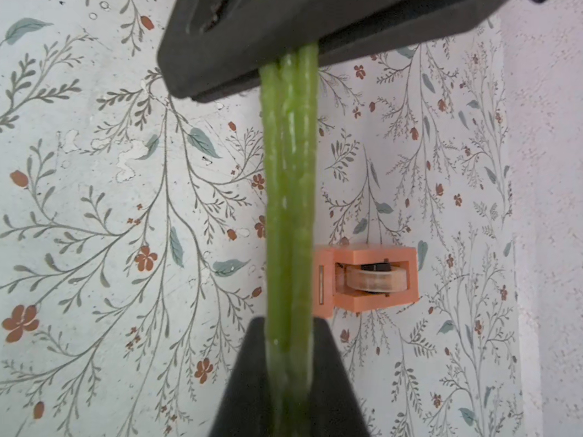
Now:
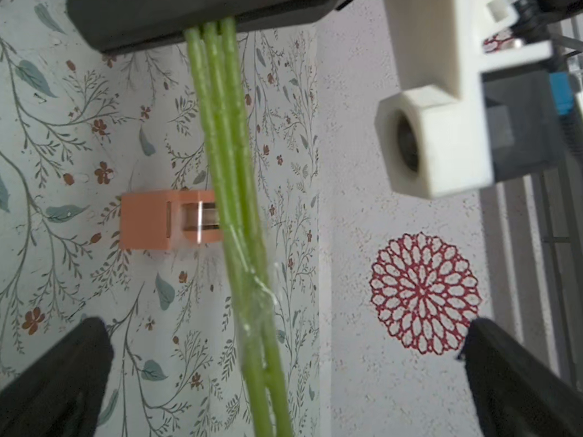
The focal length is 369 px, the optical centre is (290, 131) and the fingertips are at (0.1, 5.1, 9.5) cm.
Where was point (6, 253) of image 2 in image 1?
[181, 306]
